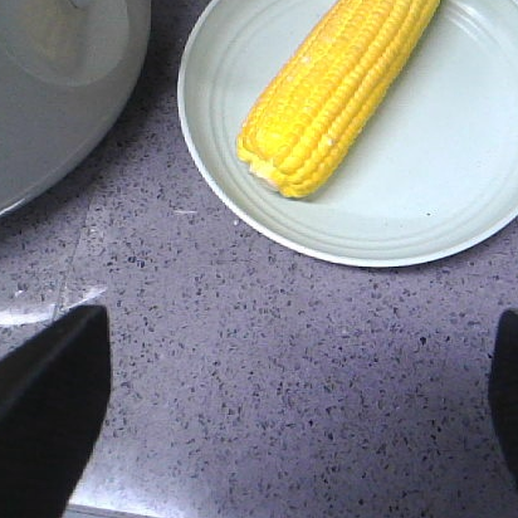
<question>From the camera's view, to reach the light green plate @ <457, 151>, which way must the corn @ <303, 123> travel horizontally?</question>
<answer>right</answer>
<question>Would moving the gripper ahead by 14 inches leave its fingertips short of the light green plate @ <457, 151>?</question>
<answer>No</answer>
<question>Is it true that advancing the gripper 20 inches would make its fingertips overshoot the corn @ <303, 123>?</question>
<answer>Yes</answer>
